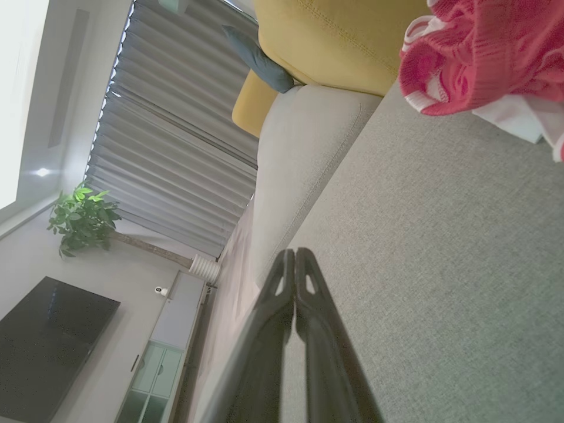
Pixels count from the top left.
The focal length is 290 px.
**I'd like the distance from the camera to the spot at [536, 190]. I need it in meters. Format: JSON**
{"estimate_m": 0.15}

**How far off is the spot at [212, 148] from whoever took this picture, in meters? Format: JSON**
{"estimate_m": 3.81}

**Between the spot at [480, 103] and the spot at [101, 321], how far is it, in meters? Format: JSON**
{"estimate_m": 3.17}

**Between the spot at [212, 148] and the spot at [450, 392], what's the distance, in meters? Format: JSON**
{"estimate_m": 3.90}

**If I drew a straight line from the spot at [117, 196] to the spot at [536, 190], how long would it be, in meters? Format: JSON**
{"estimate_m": 4.57}

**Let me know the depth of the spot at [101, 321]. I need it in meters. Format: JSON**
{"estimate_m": 2.58}

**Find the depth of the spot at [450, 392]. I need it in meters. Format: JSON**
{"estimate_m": 0.14}

